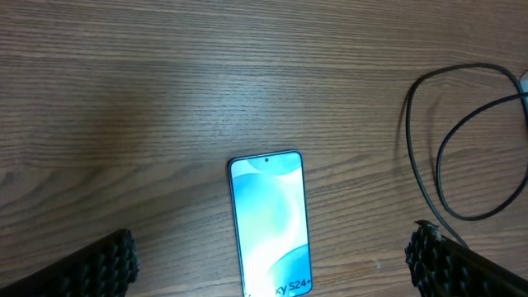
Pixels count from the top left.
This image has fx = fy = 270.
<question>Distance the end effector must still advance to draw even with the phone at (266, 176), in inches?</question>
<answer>6.0 inches.</answer>
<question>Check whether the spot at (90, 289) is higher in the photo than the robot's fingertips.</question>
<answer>No.</answer>
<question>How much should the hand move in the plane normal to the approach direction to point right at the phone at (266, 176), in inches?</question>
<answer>Right by 0.1 inches, down by 2.7 inches.</answer>
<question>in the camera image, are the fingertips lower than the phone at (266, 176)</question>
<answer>Yes.</answer>
